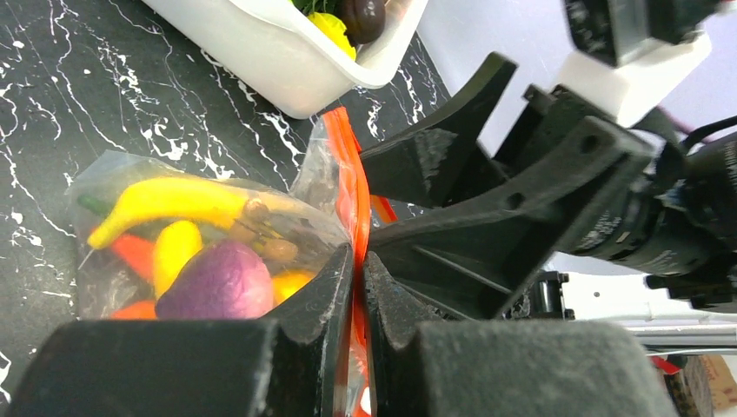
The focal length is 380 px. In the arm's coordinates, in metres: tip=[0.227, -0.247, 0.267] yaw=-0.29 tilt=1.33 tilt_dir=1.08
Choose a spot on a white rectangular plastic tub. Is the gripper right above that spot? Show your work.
White rectangular plastic tub: pixel (256, 35)
Where the gripper would land: (179, 314)
Error right in the picture ≈ 0.000 m
Error up in the picture ≈ 0.252 m
Picture right, in the arm's axes = (cos(yaw), sin(yaw)) = (cos(-0.29), sin(-0.29)) = (0.958, -0.286)
Picture up, in the arm's axes = (-sin(yaw), cos(yaw)) = (0.286, 0.958)
Move = error right * picture right + error up * picture up = 0.000 * (0.958, -0.286) + 0.252 * (0.286, 0.958) = (0.072, 0.241) m
Target = tip + move = (0.227, -0.247) + (0.072, 0.241) = (0.299, -0.006) m
Distance to move = sqrt(0.072^2 + 0.241^2) = 0.252 m
Lined up (within 0.02 m)? 0.252 >= 0.02, so no
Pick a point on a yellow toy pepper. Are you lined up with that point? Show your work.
Yellow toy pepper: pixel (336, 26)
Where the gripper would land: (179, 314)
Error right in the picture ≈ 0.094 m
Error up in the picture ≈ 0.333 m
Picture right, in the arm's axes = (cos(yaw), sin(yaw)) = (cos(-0.29), sin(-0.29)) = (0.958, -0.286)
Picture up, in the arm's axes = (-sin(yaw), cos(yaw)) = (0.286, 0.958)
Move = error right * picture right + error up * picture up = 0.094 * (0.958, -0.286) + 0.333 * (0.286, 0.958) = (0.185, 0.292) m
Target = tip + move = (0.227, -0.247) + (0.185, 0.292) = (0.412, 0.045) m
Distance to move = sqrt(0.185^2 + 0.292^2) = 0.346 m
Lined up (within 0.02 m)? 0.346 >= 0.02, so no
